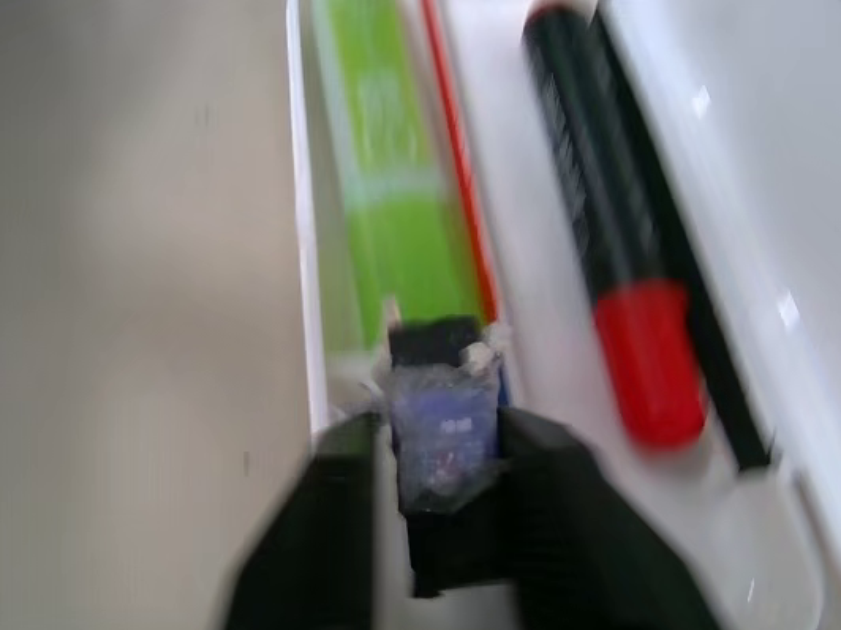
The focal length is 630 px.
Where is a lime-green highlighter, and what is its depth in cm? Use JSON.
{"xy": [403, 226], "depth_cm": 12.5}
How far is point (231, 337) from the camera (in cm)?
13.7
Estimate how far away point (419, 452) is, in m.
0.09
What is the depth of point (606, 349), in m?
0.12
